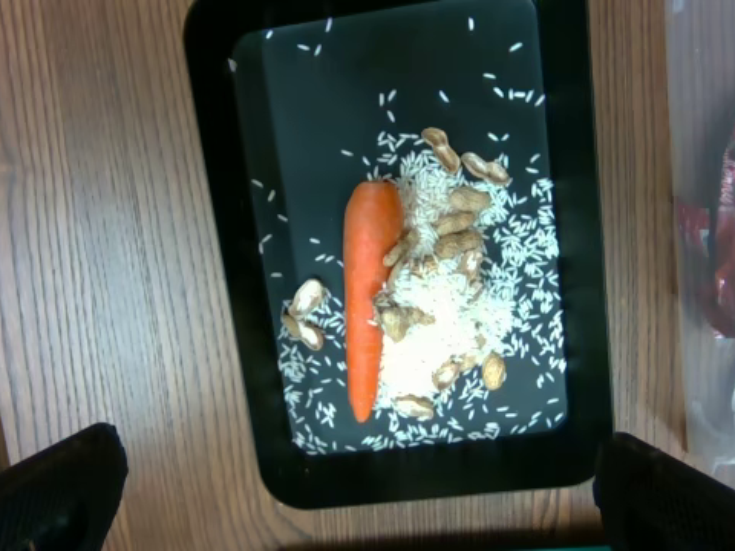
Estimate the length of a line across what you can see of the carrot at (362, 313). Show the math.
Actual span ≈ 12.7 cm
Opposite edges: (352, 408), (377, 183)
Span in pixels = √((377 − 352)² + (408 − 183)²) = 226 px
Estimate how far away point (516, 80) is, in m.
0.265
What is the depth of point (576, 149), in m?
0.266
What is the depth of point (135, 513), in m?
0.321
